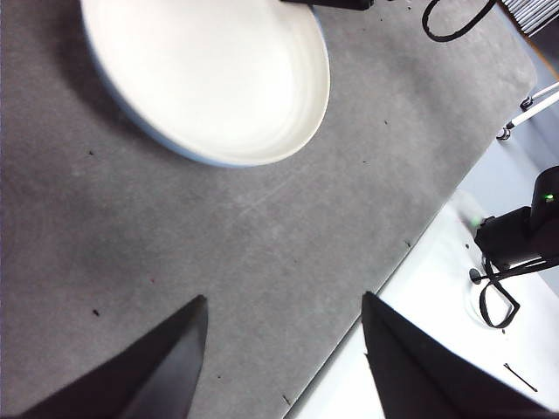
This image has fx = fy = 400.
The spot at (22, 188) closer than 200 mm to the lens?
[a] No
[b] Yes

[a]

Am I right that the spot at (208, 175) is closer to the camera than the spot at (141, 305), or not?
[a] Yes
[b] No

[b]

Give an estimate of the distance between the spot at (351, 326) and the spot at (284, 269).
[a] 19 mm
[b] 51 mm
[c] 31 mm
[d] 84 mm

[d]

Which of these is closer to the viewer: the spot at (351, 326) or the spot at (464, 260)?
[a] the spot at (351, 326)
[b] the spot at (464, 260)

[a]

